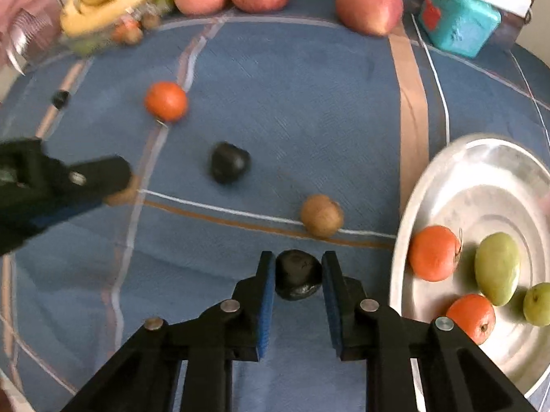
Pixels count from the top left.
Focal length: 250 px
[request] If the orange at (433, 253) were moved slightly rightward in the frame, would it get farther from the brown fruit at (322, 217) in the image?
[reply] yes
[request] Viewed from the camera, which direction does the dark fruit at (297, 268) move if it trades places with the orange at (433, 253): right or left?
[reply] right
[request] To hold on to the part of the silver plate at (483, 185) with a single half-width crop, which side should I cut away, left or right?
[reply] left
